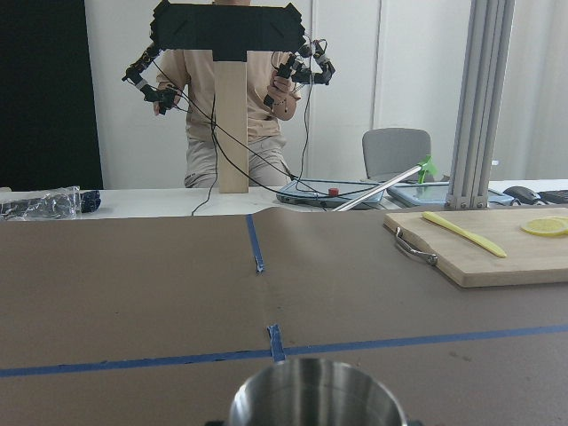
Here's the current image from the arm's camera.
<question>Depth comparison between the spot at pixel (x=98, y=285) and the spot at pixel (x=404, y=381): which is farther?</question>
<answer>the spot at pixel (x=98, y=285)</answer>
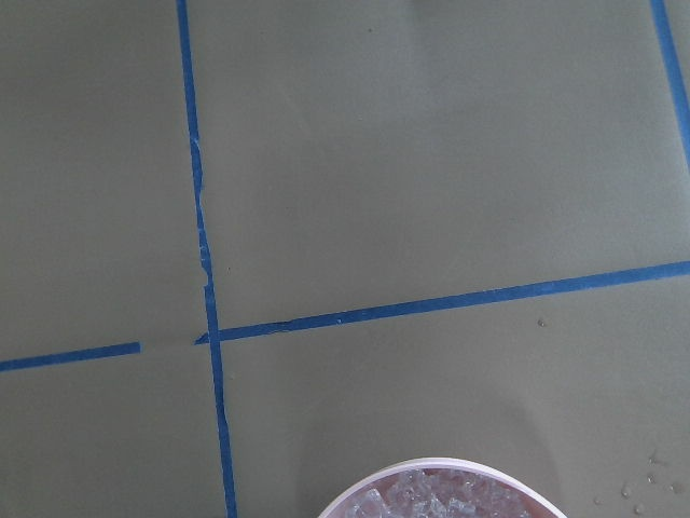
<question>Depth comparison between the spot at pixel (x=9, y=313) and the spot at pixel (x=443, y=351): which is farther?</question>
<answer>the spot at pixel (x=9, y=313)</answer>
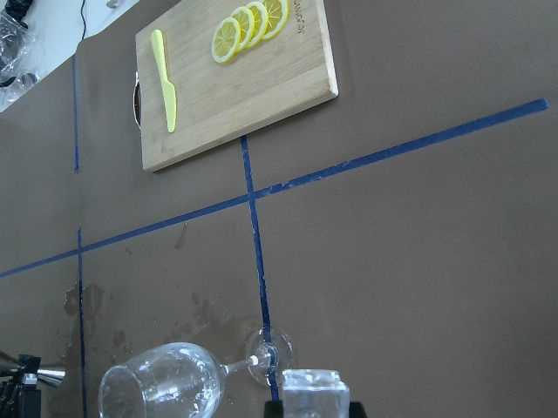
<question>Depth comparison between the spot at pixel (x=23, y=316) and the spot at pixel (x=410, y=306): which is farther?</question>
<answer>the spot at pixel (x=23, y=316)</answer>
